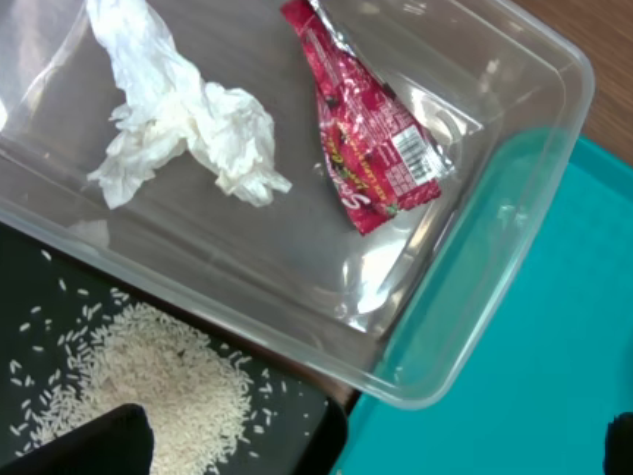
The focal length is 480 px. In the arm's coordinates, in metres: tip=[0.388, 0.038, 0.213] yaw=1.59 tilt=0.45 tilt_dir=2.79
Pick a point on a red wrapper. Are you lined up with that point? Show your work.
Red wrapper: at (387, 164)
Spot straight below the gripper: (321, 302)
Gap right in the image ≈ 0.038 m
Gap up in the image ≈ 0.085 m
Image right, in the arm's axes = (cos(yaw), sin(yaw)) = (cos(1.59), sin(1.59)) = (-0.019, 1.000)
Image up, in the arm's axes = (-sin(yaw), cos(yaw)) = (-1.000, -0.019)
Move = gap right × image right + gap up × image up = 0.038 × (-0.019, 1.000) + 0.085 × (-1.000, -0.019) = (-0.086, 0.036) m
Target = tip + move = (0.388, 0.038) + (-0.086, 0.036) = (0.302, 0.074) m
Distance to move = √((-0.086)² + 0.036²) = 0.093 m
Lined up (within 0.02 m)? 0.093 ≥ 0.02, so no
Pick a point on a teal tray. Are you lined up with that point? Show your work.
Teal tray: at (485, 459)
Spot straight below the gripper: (321, 302)
Gap right in the image ≈ 0.116 m
Gap up in the image ≈ -0.113 m
Image right, in the arm's axes = (cos(yaw), sin(yaw)) = (cos(1.59), sin(1.59)) = (-0.019, 1.000)
Image up, in the arm's axes = (-sin(yaw), cos(yaw)) = (-1.000, -0.019)
Move = gap right × image right + gap up × image up = 0.116 × (-0.019, 1.000) + (-0.113) × (-1.000, -0.019) = (0.111, 0.118) m
Target = tip + move = (0.388, 0.038) + (0.111, 0.118) = (0.499, 0.156) m
Distance to move = √(0.111² + 0.118²) = 0.162 m
Lined up (within 0.02 m)? 0.162 ≥ 0.02, so no
